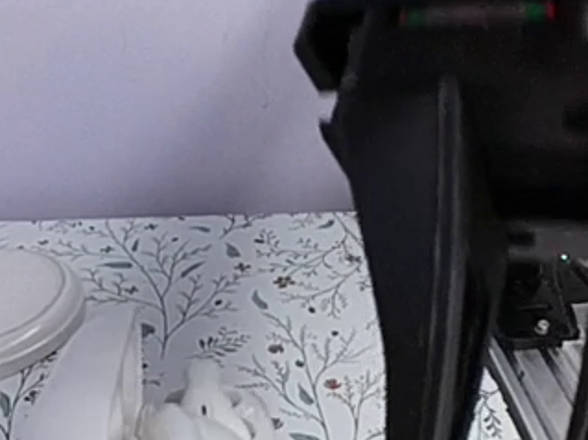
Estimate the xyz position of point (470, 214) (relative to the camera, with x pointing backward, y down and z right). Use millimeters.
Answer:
(-105, -1, 30)

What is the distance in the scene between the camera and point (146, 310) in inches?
19.73

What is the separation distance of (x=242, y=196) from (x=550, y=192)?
0.617 metres

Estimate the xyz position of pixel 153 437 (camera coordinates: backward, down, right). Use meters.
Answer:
(-0.074, 0.027, -0.017)

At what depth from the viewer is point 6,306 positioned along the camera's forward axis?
45.3 cm

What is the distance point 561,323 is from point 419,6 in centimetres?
42.1

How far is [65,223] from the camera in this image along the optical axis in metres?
0.655

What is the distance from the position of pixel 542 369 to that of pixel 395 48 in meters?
0.387

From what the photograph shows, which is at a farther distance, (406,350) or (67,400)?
(406,350)

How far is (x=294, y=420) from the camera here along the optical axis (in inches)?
15.28

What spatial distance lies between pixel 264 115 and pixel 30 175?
0.931 ft

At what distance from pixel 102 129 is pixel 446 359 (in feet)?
2.095

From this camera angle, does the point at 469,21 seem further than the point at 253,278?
No

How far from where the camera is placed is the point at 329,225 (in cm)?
65.1

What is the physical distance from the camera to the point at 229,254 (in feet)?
1.939

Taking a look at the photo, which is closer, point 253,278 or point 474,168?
point 474,168

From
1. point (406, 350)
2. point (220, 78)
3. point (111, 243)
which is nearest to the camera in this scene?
point (406, 350)

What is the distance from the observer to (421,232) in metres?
0.100

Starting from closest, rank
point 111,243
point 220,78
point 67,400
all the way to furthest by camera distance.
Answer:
point 67,400
point 111,243
point 220,78

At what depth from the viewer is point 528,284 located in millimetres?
515

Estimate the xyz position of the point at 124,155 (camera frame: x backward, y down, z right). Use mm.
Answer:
(-690, -74, -191)

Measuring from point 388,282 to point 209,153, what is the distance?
61.1 centimetres

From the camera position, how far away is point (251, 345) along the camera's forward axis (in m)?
0.462
